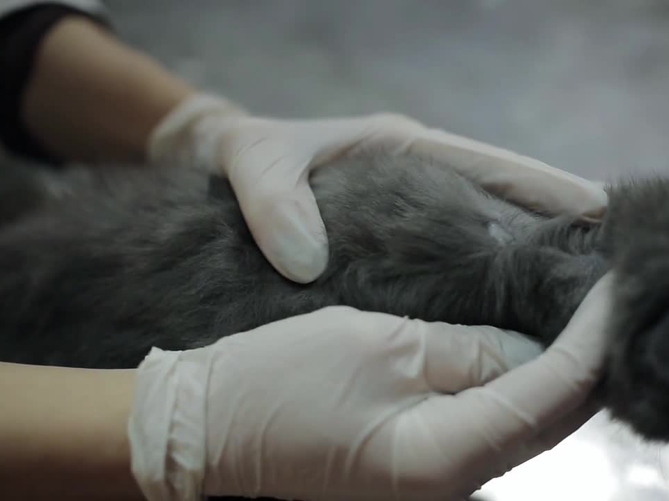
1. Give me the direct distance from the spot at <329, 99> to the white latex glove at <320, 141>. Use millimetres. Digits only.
196
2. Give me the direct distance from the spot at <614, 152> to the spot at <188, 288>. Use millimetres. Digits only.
296
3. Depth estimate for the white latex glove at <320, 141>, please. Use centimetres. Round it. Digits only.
38
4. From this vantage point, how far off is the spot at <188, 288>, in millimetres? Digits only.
342
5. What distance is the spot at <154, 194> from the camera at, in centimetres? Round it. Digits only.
37
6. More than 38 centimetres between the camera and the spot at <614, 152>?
Yes
